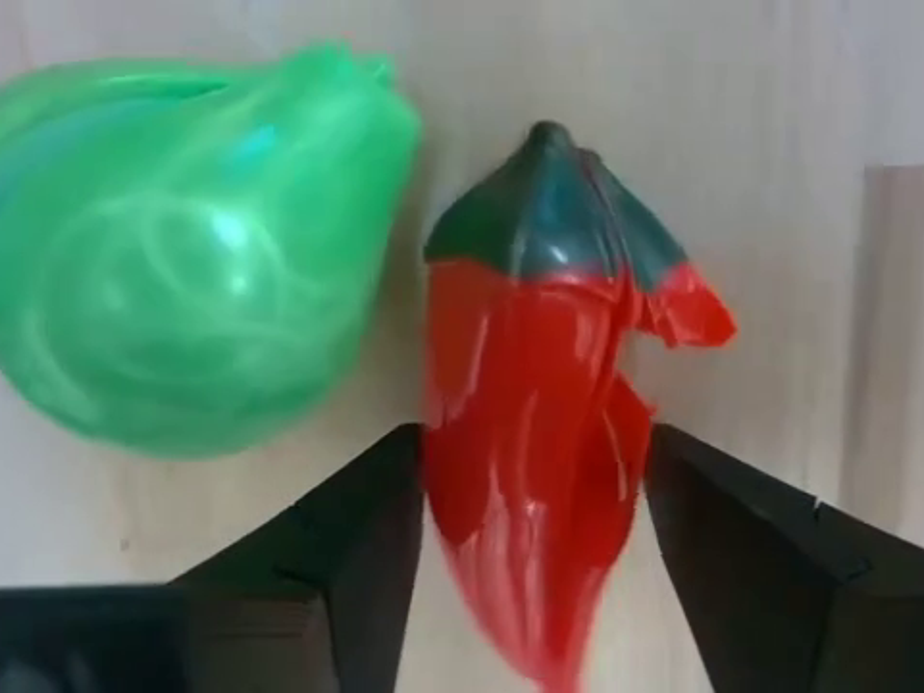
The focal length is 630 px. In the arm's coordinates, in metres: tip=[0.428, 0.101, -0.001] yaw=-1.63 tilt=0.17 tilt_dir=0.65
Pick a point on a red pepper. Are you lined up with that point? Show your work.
Red pepper: pixel (543, 443)
Going straight down, the gripper lands at: (550, 454)
Gap right in the image ≈ -0.001 m
Gap up in the image ≈ 0.010 m
Image right, in the arm's axes = (cos(yaw), sin(yaw)) = (cos(-1.63), sin(-1.63)) = (-0.059, -0.998)
Image up, in the arm's axes = (-sin(yaw), cos(yaw)) = (0.998, -0.059)
Move = gap right × image right + gap up × image up = -0.001 × (-0.059, -0.998) + 0.010 × (0.998, -0.059) = (0.010, 0.000) m
New position = tip + move = (0.428, 0.101) + (0.010, 0.000) = (0.438, 0.101) m
Length of the move = √(0.010² + 0.000²) = 0.010 m
Lined up (within 0.02 m)? 0.010 < 0.02, so yes
